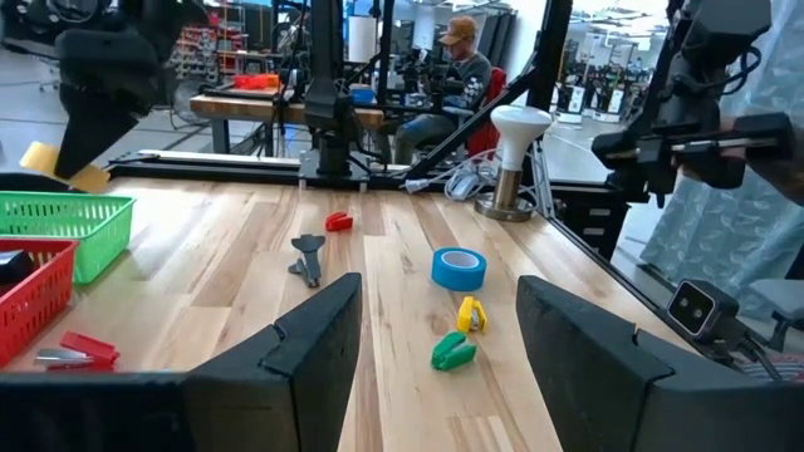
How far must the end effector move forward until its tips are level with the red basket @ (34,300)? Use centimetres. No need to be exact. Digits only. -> 18
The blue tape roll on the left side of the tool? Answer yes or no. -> no
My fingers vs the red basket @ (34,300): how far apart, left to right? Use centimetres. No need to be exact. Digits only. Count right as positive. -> -30
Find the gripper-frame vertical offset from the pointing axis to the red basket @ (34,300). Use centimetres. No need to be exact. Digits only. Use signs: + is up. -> -10
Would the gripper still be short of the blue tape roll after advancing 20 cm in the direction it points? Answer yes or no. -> yes
